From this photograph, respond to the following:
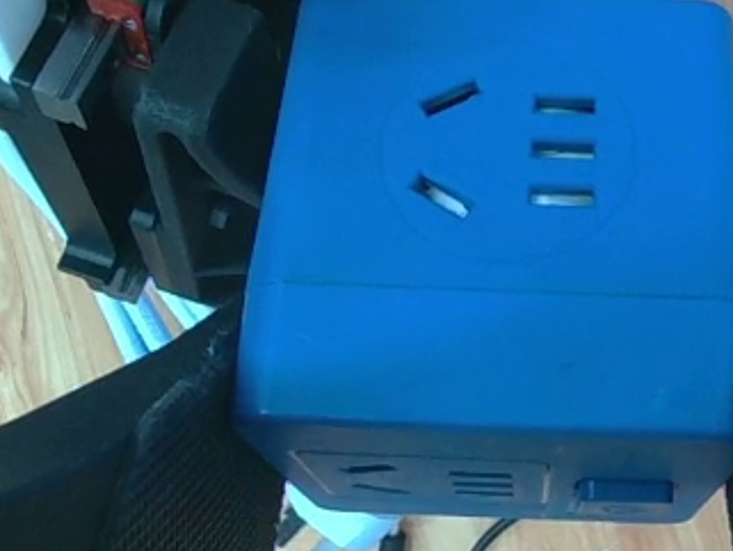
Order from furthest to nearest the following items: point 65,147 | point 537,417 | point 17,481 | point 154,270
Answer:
point 154,270
point 65,147
point 537,417
point 17,481

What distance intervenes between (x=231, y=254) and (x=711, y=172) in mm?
108

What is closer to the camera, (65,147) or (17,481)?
(17,481)

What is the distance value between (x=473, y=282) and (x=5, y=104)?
8.3cm

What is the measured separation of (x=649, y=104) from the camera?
11.7 centimetres

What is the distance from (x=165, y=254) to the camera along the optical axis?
7.62 inches

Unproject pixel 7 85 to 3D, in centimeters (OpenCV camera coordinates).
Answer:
(-5.1, -2.8, 15.0)

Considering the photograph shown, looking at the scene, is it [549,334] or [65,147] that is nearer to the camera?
[549,334]

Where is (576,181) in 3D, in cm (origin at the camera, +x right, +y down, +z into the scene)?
(2.5, -1.1, 11.4)

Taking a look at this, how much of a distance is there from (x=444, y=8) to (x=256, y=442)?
0.06 m

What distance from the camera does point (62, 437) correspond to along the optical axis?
0.305 feet

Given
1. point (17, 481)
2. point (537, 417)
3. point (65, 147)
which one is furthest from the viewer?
point (65, 147)

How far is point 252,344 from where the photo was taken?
0.373 ft

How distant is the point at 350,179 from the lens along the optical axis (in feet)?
0.39

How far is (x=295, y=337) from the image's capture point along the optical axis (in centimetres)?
11.3

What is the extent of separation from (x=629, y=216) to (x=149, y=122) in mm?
68

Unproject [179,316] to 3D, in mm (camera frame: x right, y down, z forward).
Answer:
(-57, 12, 328)

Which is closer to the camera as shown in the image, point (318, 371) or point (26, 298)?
point (318, 371)

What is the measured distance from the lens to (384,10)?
0.419 ft

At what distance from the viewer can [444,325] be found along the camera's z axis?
11.0 cm

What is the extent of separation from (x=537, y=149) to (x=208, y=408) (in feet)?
0.16

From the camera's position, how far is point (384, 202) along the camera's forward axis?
0.12 meters

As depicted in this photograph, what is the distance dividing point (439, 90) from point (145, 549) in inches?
2.40
